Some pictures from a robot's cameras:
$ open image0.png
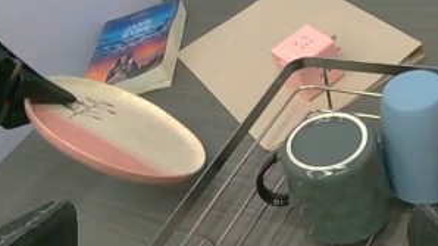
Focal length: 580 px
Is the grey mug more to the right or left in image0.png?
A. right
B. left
A
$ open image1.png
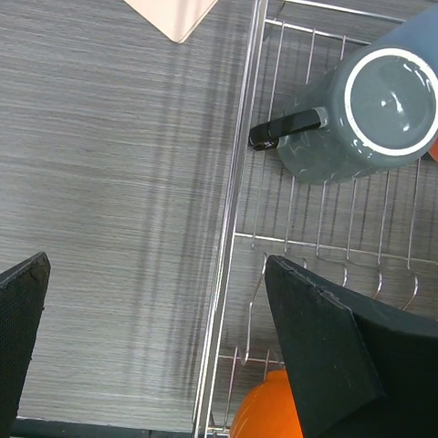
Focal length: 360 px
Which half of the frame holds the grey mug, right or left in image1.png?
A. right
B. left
A
